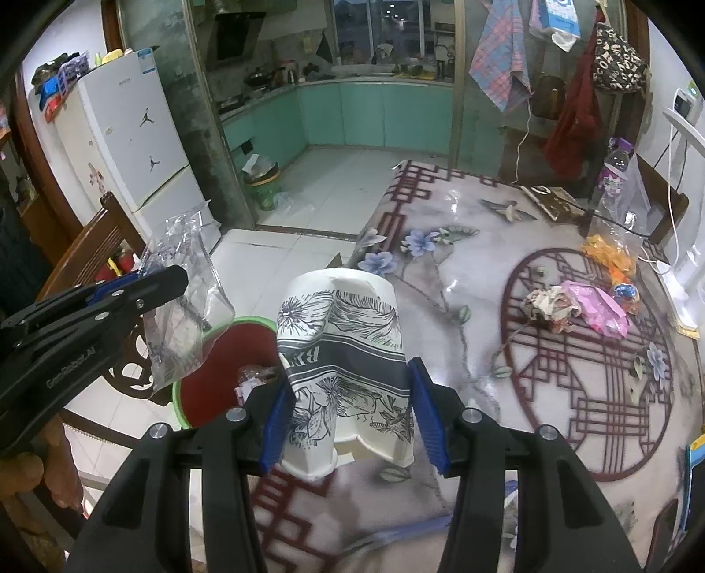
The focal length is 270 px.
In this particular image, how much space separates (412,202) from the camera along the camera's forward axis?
1.679 ft

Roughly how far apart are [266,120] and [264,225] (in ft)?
3.076

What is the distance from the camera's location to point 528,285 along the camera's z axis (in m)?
0.367

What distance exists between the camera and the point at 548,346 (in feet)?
0.990

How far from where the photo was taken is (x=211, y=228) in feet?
5.305

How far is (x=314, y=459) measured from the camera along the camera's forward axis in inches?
3.45

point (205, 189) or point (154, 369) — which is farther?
point (205, 189)

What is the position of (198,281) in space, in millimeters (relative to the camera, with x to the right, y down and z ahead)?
(-90, -9, 138)

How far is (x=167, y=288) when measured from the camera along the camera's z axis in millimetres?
124

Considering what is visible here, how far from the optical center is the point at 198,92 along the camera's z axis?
0.966 metres

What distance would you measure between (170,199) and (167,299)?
152.9 cm

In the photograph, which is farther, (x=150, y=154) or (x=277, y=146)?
(x=277, y=146)

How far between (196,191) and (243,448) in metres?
1.774

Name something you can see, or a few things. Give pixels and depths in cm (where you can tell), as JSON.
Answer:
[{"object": "plastic bag", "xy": [185, 308], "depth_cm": 14.3}, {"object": "crushed paper cup", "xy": [344, 352], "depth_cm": 9.7}, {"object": "bottle", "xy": [617, 176]}, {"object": "red liner", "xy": [229, 366], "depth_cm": 52.8}, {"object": "orange bag", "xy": [612, 251]}, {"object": "pink wrapper", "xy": [604, 303]}]

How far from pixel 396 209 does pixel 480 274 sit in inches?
8.25

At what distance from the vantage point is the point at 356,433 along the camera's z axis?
101mm

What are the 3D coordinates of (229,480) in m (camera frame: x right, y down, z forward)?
(-0.029, 0.043, 0.048)
